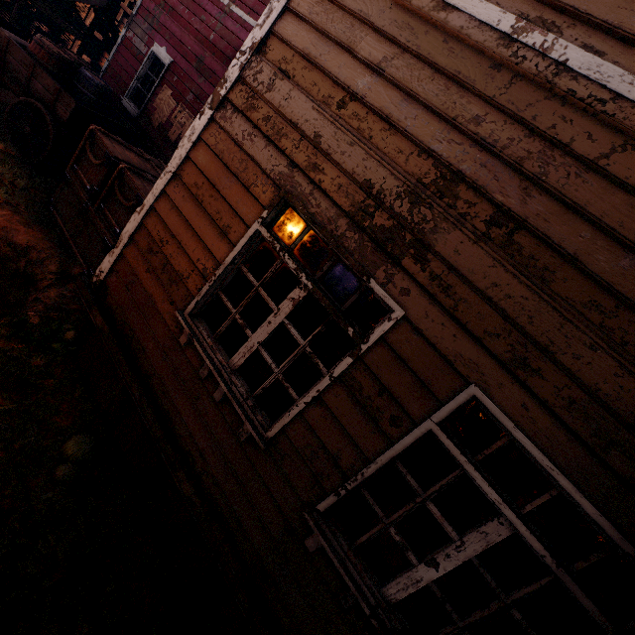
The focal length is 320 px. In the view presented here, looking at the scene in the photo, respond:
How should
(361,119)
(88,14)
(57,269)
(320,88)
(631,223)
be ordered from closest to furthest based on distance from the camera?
(631,223) < (361,119) < (320,88) < (57,269) < (88,14)

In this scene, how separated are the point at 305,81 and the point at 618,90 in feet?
6.74

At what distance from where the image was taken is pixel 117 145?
17.6 feet

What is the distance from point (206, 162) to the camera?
300cm

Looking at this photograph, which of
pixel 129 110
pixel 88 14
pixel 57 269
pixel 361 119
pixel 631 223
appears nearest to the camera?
pixel 631 223

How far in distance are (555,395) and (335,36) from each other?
2950 mm

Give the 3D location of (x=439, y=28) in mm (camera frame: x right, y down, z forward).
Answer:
(821, -1954, 2145)

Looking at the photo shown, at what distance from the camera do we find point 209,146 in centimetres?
298

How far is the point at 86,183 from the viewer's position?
528cm

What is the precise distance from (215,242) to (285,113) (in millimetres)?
1233

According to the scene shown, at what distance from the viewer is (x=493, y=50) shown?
1977mm

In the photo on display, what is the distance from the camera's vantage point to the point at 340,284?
2539 millimetres

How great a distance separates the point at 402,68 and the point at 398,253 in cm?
131

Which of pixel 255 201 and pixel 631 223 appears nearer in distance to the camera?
pixel 631 223

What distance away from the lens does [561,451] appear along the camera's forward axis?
5.70 feet

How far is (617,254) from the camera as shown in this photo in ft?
5.52

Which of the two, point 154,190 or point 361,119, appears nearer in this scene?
point 361,119

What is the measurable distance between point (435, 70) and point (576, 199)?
1260 millimetres

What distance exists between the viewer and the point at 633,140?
1681 mm

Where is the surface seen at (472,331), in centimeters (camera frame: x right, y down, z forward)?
(95, 9, 195)

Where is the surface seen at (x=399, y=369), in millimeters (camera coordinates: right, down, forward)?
(551, 351, 2139)

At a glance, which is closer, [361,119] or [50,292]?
[361,119]

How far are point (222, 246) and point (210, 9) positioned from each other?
7.85m
